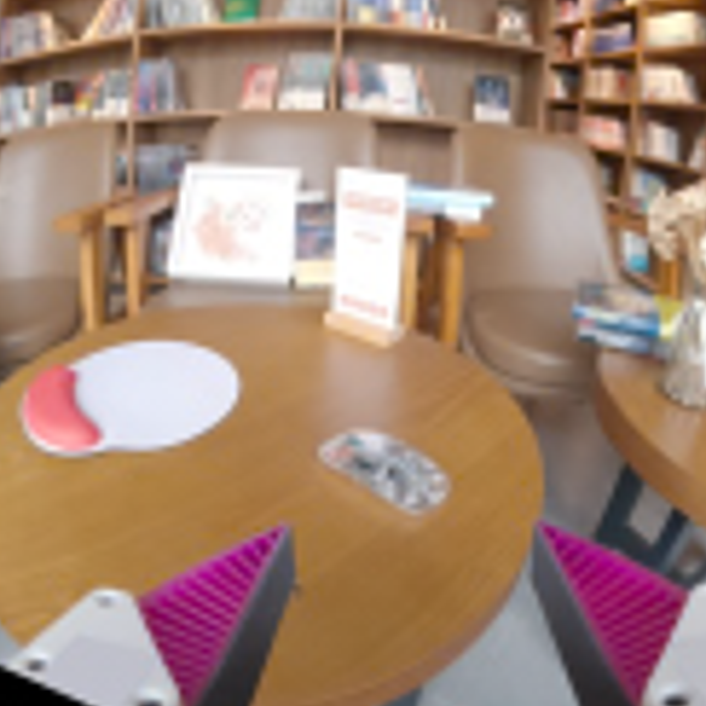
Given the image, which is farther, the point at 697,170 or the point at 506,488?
the point at 697,170

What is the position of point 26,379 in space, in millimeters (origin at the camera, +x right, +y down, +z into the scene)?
(-409, 34, 529)

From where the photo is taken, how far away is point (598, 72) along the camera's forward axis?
3036 mm

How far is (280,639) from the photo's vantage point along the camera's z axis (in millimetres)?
278

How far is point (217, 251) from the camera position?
1.163 metres

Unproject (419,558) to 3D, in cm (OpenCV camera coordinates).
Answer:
(4.5, 14.9, 34.5)

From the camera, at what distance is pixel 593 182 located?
49.33 inches

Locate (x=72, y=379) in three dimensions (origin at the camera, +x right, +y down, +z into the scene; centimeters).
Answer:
(-32.7, 3.1, 52.1)

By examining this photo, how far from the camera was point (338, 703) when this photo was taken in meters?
0.245

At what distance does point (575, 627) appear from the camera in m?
0.096

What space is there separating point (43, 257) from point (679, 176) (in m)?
3.253

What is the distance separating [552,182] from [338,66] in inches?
43.78

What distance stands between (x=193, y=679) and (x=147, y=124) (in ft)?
8.141

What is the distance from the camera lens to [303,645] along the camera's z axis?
0.276 m

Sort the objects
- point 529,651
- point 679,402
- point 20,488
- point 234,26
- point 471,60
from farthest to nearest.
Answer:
point 471,60, point 234,26, point 529,651, point 679,402, point 20,488

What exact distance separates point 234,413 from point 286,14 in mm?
1918

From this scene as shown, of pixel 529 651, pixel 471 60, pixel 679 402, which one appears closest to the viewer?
pixel 679 402

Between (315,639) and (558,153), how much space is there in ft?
4.412

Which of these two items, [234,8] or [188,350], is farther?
[234,8]

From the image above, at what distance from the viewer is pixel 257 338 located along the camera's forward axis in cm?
66.4

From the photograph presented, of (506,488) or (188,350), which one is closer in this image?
(506,488)

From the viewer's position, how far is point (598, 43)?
2.922m

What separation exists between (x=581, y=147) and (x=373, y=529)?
1298 millimetres
